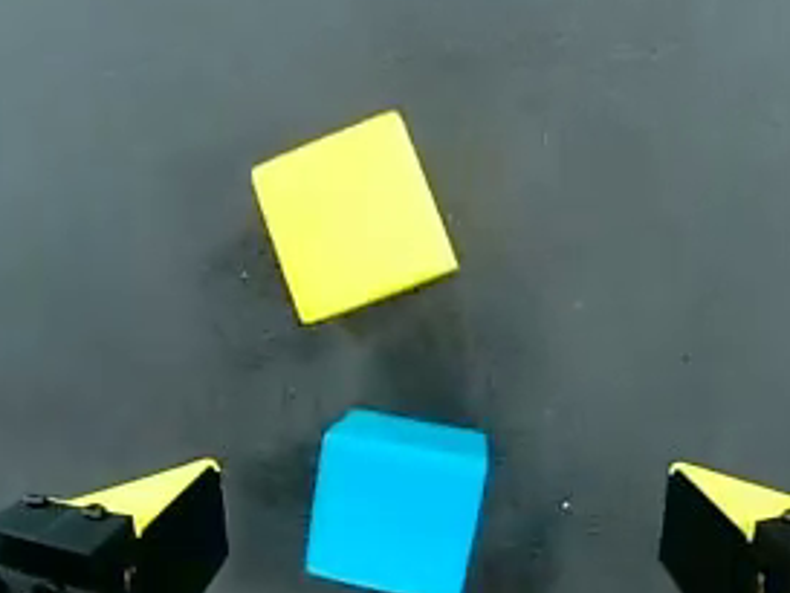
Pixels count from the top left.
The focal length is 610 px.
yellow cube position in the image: 354,212
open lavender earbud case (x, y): not in the image
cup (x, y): no cup visible
